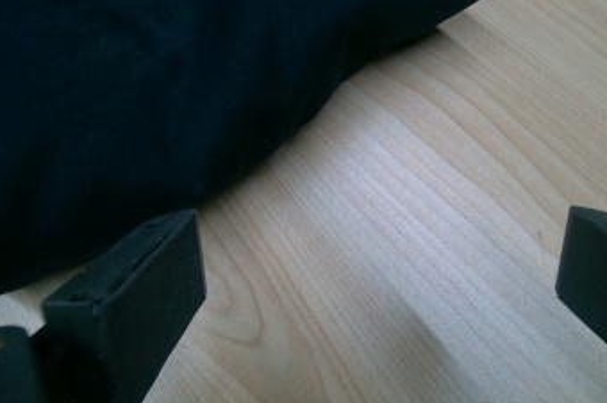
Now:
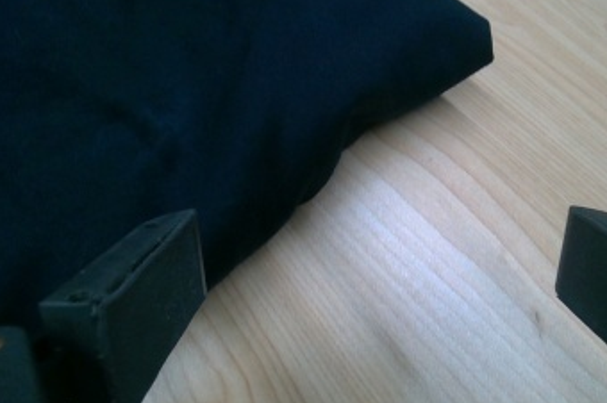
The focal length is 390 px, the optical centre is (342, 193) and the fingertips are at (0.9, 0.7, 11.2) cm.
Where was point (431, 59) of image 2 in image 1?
out of view
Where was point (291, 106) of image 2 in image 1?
[289, 16]
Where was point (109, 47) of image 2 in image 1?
out of view
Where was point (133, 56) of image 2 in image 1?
out of view
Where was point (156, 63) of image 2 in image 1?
out of view
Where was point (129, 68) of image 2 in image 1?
out of view
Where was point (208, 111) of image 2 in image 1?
[208, 22]
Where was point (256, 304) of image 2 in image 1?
[260, 219]
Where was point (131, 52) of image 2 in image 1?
out of view
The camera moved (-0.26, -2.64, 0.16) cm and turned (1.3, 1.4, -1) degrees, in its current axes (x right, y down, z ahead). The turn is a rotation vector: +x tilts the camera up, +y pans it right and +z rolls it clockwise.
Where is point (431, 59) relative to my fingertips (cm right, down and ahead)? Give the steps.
Same point in image 1: out of view, so can't triangulate
Depth by eye ≈ 15.1 cm
Right of the camera = (x − centre x) × depth / focal length = (431 − 342) × 15.1 / 390 = 3.4 cm
Down from the camera = (y − centre y) × depth / focal length = (59 − 193) × 15.1 / 390 = -5.2 cm
Offset = (right, down, depth) − fingertips = (3.4, -5.2, 15.1) − (0.9, 0.7, 11.2) = (2.5, -5.9, 3.9) cm
Would closing now pinch that exact spot? no
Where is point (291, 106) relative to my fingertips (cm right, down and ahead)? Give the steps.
Same point in image 1: (289, 16)
Lens distortion: small
Without the rotation = (289, 16) rotated by (-1.3, -1.4, 1) degrees = (283, 25)
Parallax in y = 25 − 106 = -81 px
Pixels from centre = 25 − 193 = -168 px
Depth = (focal length × move down − pixels from centre × move ahead) / parallax = (390 × (-2.64) − (-168) × 0.16) / (-81) = (-1029.6 − (-26.88)) / (-81) = -1002.72 / (-81) = 12.4 cm
Right of the camera = (x − centre x) × depth / focal length = (291 − 342) × 12.4 / 390 = -1.6 cm
Down from the camera = (y − centre y) × depth / focal length = (106 − 193) × 12.4 / 390 = -2.8 cm
Offset = (right, down, depth) − fingertips = (-1.6, -2.8, 12.4) − (0.9, 0.7, 11.2) = (-2.5, -3.5, 1.2) cm
Would closing now pinch that exact spot? no
